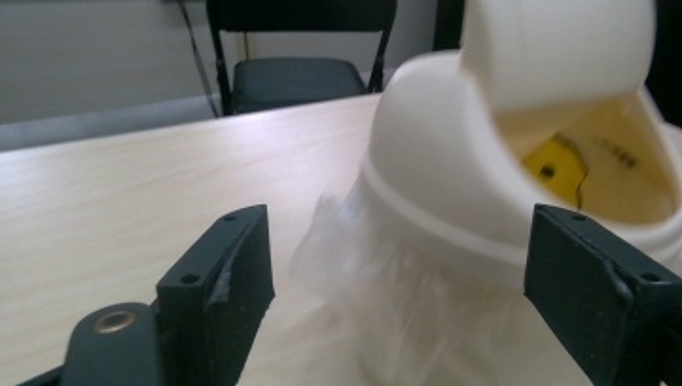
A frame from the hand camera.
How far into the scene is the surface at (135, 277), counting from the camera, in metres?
Around 0.301 metres.
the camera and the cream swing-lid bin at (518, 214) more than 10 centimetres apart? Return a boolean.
true
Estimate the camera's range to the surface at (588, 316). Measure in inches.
The camera is 2.9 inches from the surface at (588, 316).
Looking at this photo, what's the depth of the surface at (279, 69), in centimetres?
Somewhere near 128.2 centimetres.
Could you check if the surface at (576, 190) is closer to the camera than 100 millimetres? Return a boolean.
false
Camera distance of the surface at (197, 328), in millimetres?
66 millimetres from the camera.
